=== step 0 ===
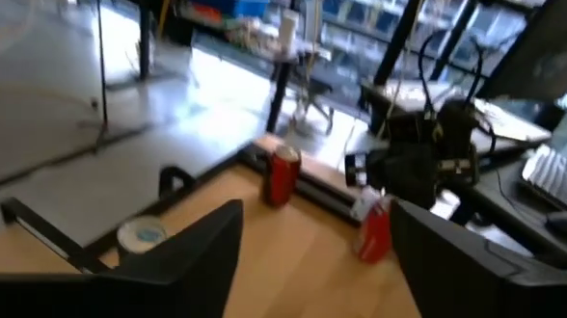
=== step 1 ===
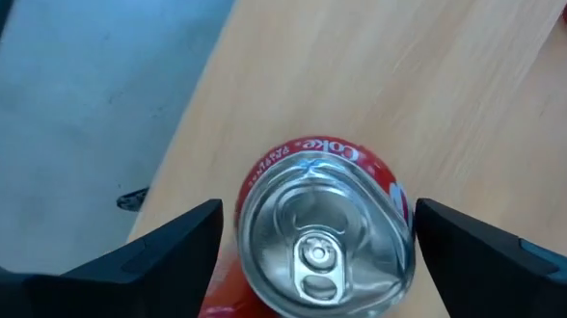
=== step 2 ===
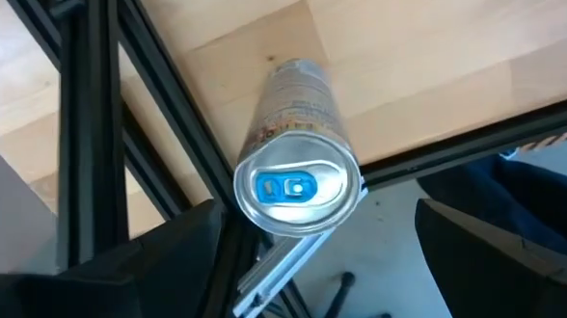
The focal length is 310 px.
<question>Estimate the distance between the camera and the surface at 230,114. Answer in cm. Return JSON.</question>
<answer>{"value_cm": 27}</answer>
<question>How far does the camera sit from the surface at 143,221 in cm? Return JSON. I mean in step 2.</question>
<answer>{"value_cm": 34}</answer>
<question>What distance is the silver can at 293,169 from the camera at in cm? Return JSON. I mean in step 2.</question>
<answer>{"value_cm": 12}</answer>
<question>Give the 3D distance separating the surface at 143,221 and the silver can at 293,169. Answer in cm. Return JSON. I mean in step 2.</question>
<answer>{"value_cm": 27}</answer>
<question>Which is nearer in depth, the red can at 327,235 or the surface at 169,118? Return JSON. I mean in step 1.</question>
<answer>{"value": "red can at 327,235"}</answer>
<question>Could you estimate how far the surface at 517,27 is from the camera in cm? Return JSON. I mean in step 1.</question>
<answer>{"value_cm": 20}</answer>
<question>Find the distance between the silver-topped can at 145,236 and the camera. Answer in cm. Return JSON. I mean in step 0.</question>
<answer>{"value_cm": 35}</answer>
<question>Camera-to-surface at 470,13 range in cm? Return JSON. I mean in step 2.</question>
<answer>{"value_cm": 22}</answer>
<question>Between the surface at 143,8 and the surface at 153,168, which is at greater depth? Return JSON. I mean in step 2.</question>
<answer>{"value": "surface at 153,168"}</answer>
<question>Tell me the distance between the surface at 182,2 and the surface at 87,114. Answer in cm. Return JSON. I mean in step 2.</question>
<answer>{"value_cm": 13}</answer>
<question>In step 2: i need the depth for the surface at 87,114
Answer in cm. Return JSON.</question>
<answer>{"value_cm": 14}</answer>
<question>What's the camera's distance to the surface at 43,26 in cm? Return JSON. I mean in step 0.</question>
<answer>{"value_cm": 328}</answer>
